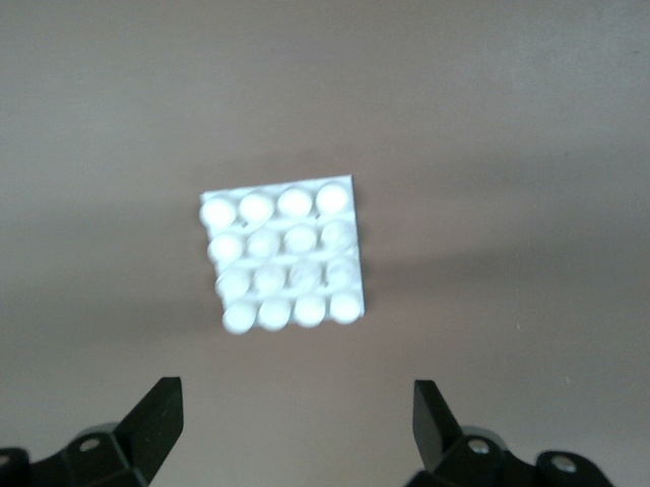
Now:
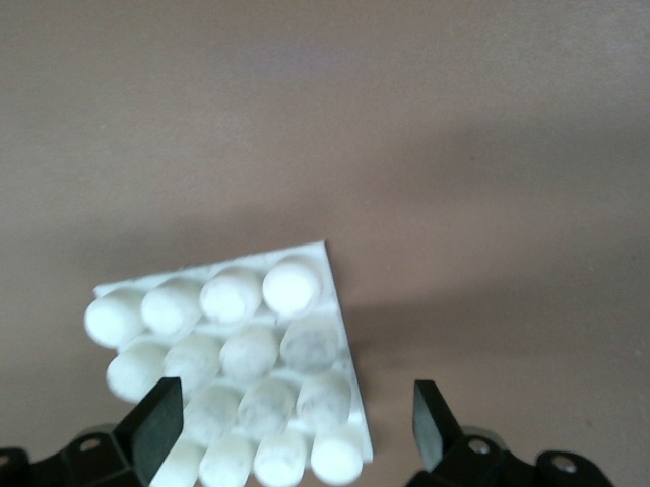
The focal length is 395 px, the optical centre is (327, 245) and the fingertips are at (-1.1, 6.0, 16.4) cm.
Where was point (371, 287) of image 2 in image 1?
[375, 205]
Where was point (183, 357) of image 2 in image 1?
[261, 239]
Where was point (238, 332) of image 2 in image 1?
[295, 226]
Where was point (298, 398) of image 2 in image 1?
[327, 267]
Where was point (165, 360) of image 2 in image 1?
[249, 240]
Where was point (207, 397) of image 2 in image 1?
[269, 267]
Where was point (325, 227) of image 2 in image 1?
[353, 167]
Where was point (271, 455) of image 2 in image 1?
[307, 301]
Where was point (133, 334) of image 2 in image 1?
[231, 222]
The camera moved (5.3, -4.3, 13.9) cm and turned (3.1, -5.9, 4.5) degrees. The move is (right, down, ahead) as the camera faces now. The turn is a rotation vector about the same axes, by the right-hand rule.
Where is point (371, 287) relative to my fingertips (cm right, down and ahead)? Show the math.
Match in image 1: (375, 205)
Lens distortion: small
With the camera's turn undone = (375, 205) rotated by (-3.1, 5.9, -4.5) degrees = (414, 221)
Shift in y = 221 - 287 = -66 px
Pixels from centre = 221 - 245 = -24 px
Depth = (focal length * move down - pixels from centre * move ahead) / shift = (395 * (-4.3) - (-24) * 13.9) / (-66) = (-1698.5 - (-333.6)) / (-66) = -1364.9 / (-66) = 20.7 cm
Right of the camera = (x - centre x) * depth / focal length = (371 - 327) * 20.7 / 395 = 2.3 cm
Down from the camera = (y - centre y) * depth / focal length = (287 - 245) * 20.7 / 395 = 2.2 cm
From the fingertips = (right, down, depth) - fingertips = (2.3, 2.2, 20.7) - (-1.1, 6.0, 16.4) = (3.4, -3.8, 4.3) cm
Is that point where the fingertips would close? no
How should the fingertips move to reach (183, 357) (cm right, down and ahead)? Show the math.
Match in image 1: (261, 239)
Lens distortion: small
With the camera's turn undone = (261, 239) rotated by (-3.1, 5.9, -4.5) degrees = (303, 264)
Shift in x = 303 - 183 = 120 px
Pixels from centre = 303 - 327 = -24 px
Depth = (focal length * move right - pixels from centre * move ahead) / shift = (395 * 5.3 - (-24) * 13.9) / 120 = (2093.5 - (-333.6)) / 120 = 2427.1 / 120 = 20.2 cm
Right of the camera = (x - centre x) * depth / focal length = (183 - 327) * 20.2 / 395 = -7.4 cm
Down from the camera = (y - centre y) * depth / focal length = (357 - 245) * 20.2 / 395 = 5.7 cm
From the fingertips = (right, down, depth) - fingertips = (-7.4, 5.7, 20.2) - (-1.1, 6.0, 16.4) = (-6.3, -0.3, 3.8) cm
Is that point where the fingertips would close? no
